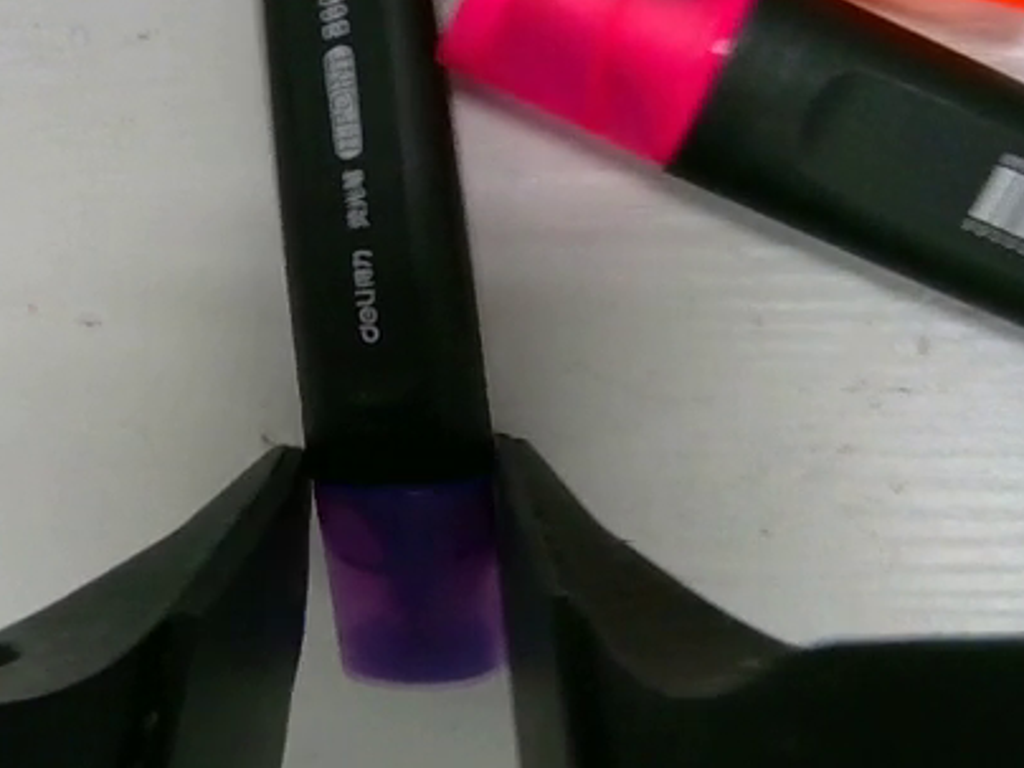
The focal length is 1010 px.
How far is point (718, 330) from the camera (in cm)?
14.1
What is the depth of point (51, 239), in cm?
15.9
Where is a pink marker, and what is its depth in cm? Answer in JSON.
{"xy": [840, 150], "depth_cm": 11.8}
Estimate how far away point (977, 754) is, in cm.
3.1
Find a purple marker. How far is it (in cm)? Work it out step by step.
Pixel: (371, 226)
Endpoints: (291, 321), (475, 300)
Apparent size = sqrt((475 - 291)^2 + (321 - 300)^2) = 185 px
Actual size ≈ 2.6 cm
Distance from the camera = focal length * actual size / apparent size = 1010 * 2.6 / 185 = 14.2 cm
